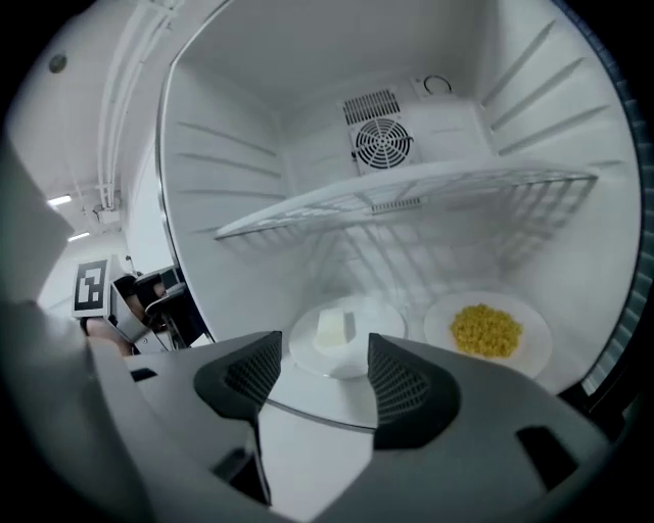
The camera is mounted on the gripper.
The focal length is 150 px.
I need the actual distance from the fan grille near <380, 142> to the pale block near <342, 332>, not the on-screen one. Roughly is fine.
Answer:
27 centimetres
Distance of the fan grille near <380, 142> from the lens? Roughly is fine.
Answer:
19 centimetres
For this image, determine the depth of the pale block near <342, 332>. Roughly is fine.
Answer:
18 centimetres
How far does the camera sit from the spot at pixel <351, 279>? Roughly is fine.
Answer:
28 centimetres
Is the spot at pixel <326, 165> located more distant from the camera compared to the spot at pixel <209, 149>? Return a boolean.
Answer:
true
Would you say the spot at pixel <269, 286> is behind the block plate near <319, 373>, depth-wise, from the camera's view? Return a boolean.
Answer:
true
